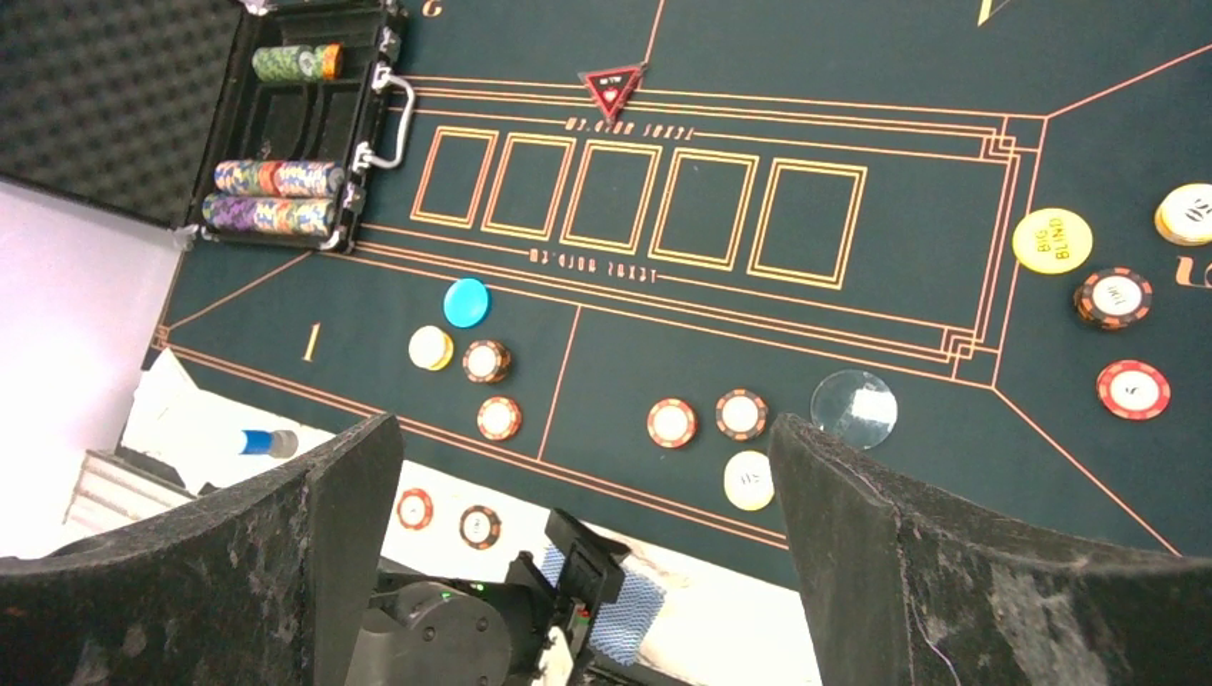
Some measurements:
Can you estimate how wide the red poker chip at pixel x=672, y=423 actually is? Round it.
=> Looks like 4 centimetres.
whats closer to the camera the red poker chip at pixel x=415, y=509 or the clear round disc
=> The clear round disc is nearer.
